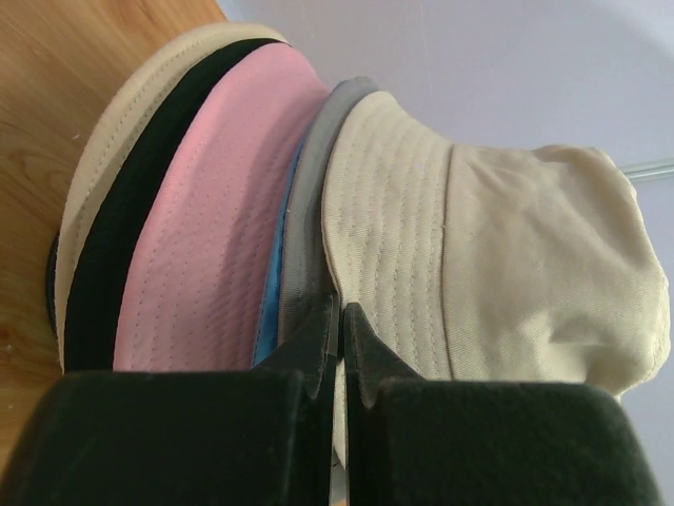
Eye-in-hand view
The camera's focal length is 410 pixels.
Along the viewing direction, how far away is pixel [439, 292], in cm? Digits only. 15
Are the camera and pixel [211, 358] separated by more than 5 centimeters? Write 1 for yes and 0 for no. 1
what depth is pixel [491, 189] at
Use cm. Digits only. 17
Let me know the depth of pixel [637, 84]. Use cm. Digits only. 67
